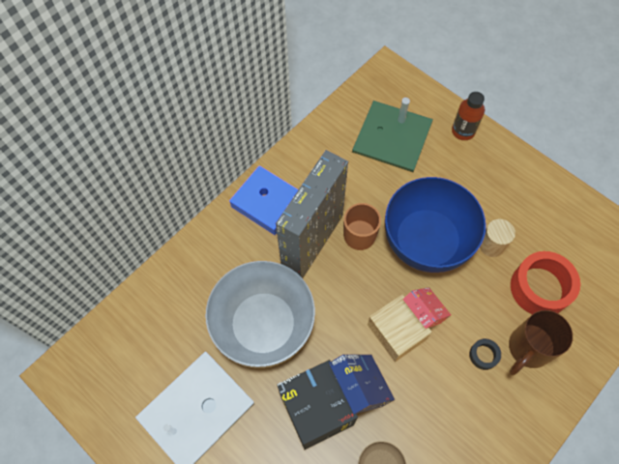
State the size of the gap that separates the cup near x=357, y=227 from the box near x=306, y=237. 13 millimeters
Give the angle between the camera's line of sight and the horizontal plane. 66 degrees
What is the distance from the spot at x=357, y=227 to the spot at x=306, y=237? 196 millimeters
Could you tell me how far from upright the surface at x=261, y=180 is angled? 90 degrees
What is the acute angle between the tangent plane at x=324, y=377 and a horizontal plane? 0 degrees
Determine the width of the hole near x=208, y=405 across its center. 24 millimeters
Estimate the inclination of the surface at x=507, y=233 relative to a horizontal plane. 0 degrees
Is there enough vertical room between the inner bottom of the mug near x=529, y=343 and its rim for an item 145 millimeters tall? No
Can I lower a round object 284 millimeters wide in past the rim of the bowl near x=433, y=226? No
